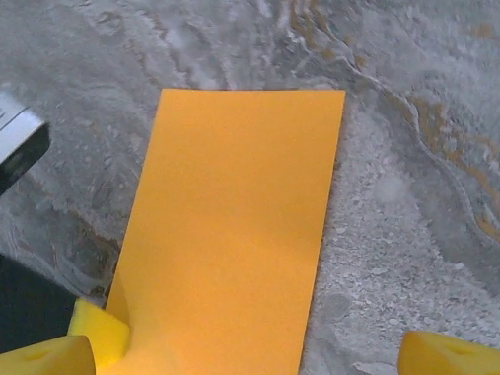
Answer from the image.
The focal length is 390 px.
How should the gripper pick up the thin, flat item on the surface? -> It should lift one edge gently and pinch it lightly to avoid creasing or tearing it.
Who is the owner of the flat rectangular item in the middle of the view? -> The photo does not show who owns it, so I cannot tell.
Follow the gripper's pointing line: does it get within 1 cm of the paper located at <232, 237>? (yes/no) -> no
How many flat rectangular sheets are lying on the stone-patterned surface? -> One sheet.
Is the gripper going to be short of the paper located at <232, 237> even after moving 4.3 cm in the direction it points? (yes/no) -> yes
